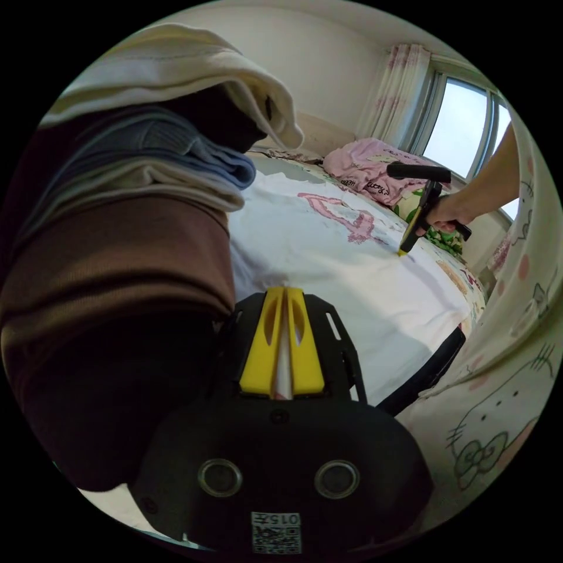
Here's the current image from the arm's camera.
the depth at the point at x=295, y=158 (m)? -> 1.733 metres
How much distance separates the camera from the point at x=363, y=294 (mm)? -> 308 millimetres
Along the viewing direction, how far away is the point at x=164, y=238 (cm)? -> 7.6 centimetres
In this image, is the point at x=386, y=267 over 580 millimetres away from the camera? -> no
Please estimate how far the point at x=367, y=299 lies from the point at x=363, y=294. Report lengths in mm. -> 12 millimetres
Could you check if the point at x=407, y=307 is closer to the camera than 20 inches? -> yes
